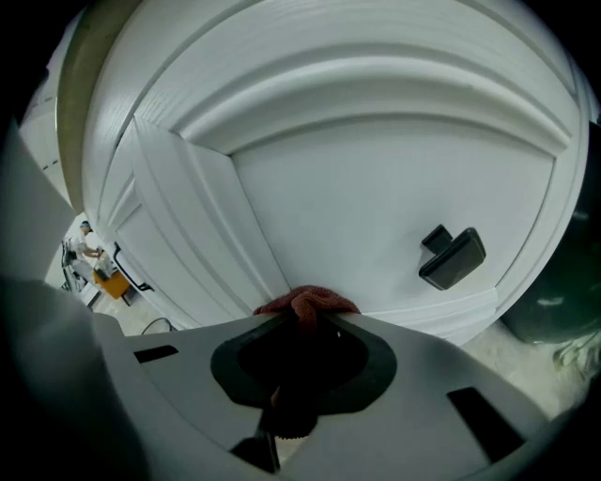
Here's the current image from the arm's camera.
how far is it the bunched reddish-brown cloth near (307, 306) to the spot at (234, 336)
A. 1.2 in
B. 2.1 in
B
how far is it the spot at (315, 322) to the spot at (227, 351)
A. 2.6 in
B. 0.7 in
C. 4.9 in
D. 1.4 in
A
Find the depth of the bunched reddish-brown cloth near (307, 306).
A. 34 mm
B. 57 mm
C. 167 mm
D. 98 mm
D
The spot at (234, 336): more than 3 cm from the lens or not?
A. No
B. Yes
B
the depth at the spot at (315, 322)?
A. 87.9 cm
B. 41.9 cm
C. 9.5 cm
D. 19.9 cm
C
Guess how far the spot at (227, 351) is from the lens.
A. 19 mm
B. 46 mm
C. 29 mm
B
